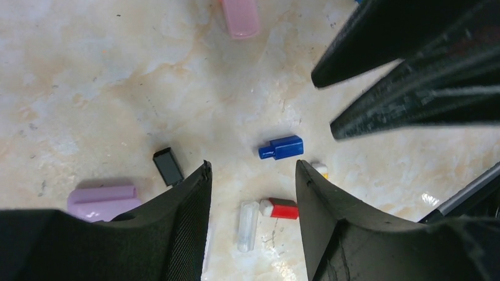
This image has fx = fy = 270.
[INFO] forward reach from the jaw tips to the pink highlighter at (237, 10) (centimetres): 8.3
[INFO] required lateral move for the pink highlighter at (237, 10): left
